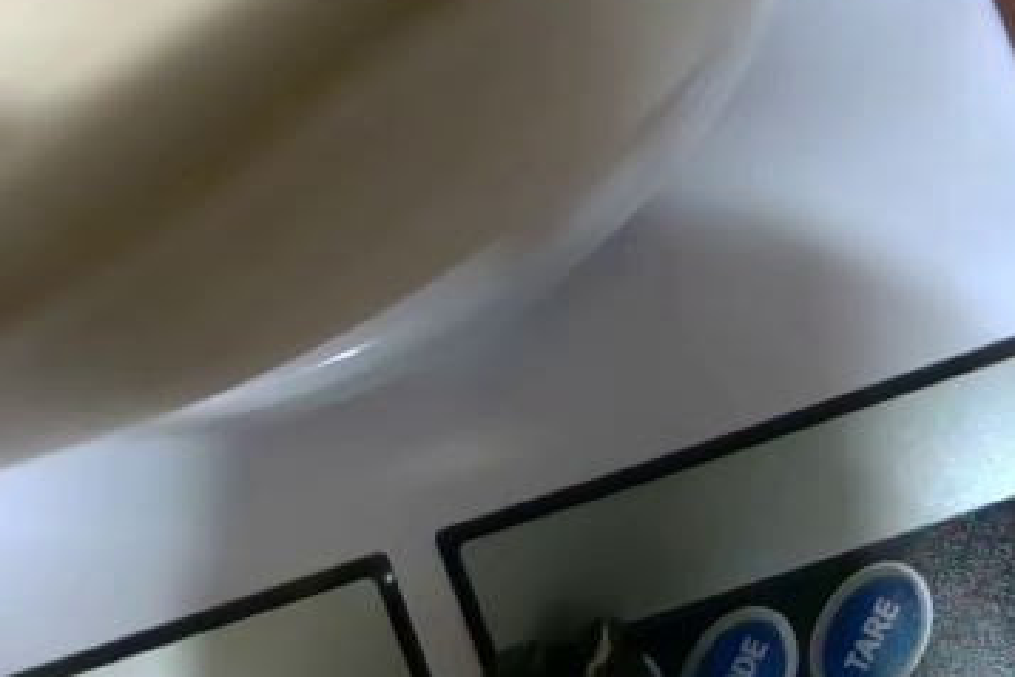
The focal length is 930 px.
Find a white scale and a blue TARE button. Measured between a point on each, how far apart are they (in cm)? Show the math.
White scale: at (109, 664), depth ≈ 9.6 cm
Blue TARE button: at (868, 644), depth ≈ 9.3 cm
Difference across the image ≈ 7.8 cm
Depth difference = 9.6 − 9.3 = 0.3 cm
Distance = √(difference across the image² + depth difference²) = √(7.8² + 0.3²) = 7.8 cm
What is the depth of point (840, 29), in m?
0.09
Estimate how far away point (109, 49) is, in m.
0.11
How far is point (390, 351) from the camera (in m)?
0.10
